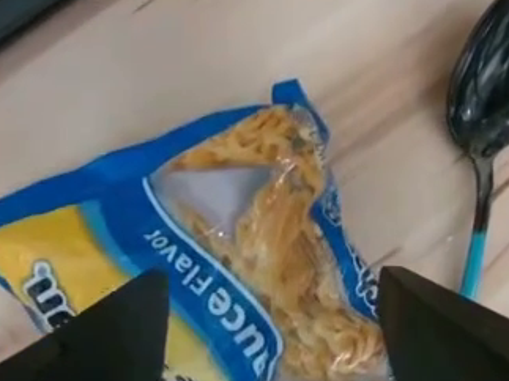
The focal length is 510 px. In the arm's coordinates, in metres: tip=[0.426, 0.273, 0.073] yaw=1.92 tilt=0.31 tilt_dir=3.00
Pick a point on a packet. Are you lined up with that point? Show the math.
Packet: pixel (248, 268)
Where the gripper would land: (258, 265)
Error right in the picture ≈ -0.003 m
Error up in the picture ≈ 0.000 m
Picture right, in the arm's axes = (cos(yaw), sin(yaw)) = (cos(1.92), sin(1.92)) = (-0.342, 0.940)
Picture up, in the arm's axes = (-sin(yaw), cos(yaw)) = (-0.940, -0.342)
Move = error right × picture right + error up × picture up = -0.003 × (-0.342, 0.940) + 0.000 × (-0.940, -0.342) = (0.001, -0.003) m
New position = tip + move = (0.426, 0.273) + (0.001, -0.003) = (0.427, 0.270) m
Length of the move = √(0.001² + (-0.003)²) = 0.003 m
Lined up (within 0.02 m)? 0.003 < 0.02, so yes
